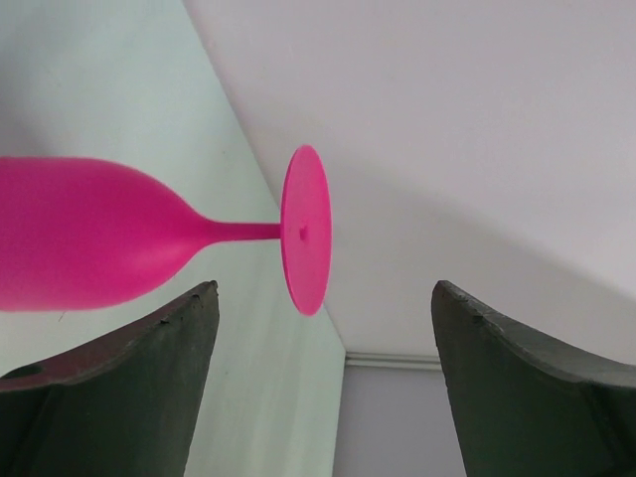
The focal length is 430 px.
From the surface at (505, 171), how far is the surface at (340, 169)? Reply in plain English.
Going straight from the surface at (505, 171) to the surface at (340, 169) covers 7.8 in.
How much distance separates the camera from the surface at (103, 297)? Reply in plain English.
From the viewpoint of this photo, the surface at (103, 297) is 8.0 in away.
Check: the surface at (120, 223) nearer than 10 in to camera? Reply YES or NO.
YES
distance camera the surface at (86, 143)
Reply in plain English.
The surface at (86, 143) has a depth from the camera of 11.0 in.
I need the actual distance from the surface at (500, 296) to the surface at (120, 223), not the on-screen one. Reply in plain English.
Measured point to point, the surface at (500, 296) and the surface at (120, 223) are 26.9 in apart.
